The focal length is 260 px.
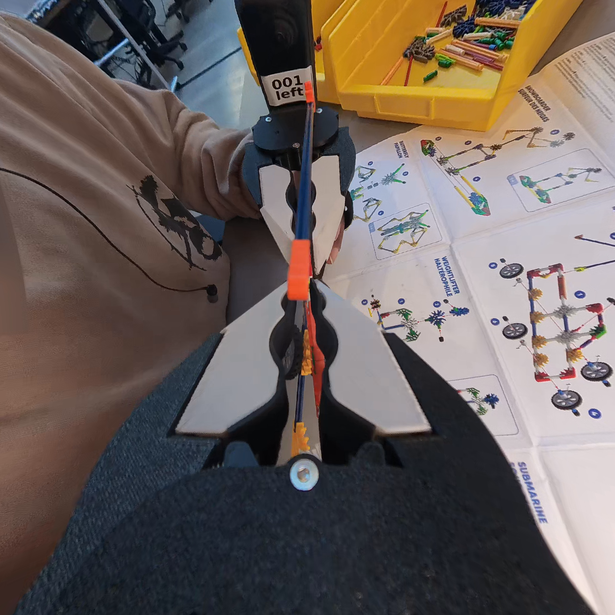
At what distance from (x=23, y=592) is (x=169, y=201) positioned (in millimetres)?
362

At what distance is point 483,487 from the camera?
53 millimetres

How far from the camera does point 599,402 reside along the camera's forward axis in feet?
0.61

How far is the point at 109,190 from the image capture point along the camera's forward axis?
257 millimetres

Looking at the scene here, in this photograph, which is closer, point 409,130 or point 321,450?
point 321,450

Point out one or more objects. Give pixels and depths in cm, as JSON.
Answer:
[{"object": "blue rod", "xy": [304, 186], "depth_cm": 16.2}, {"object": "orange connector", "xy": [298, 269], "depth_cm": 11.8}]

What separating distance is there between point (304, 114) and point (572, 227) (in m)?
0.26

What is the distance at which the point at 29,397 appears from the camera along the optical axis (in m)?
0.17

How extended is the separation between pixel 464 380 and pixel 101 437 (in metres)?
0.31

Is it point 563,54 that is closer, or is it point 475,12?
point 563,54

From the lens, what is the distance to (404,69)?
38.8 cm

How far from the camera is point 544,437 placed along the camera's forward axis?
192mm

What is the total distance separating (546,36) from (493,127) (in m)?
0.09

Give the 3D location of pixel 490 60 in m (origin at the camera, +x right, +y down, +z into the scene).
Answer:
(0.228, -0.308, 0.322)

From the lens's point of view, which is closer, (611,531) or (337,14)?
(611,531)

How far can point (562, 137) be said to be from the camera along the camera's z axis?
0.26 metres

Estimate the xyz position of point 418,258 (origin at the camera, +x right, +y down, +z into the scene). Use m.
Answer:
(0.121, -0.053, 0.279)

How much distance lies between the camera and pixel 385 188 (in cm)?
32.8
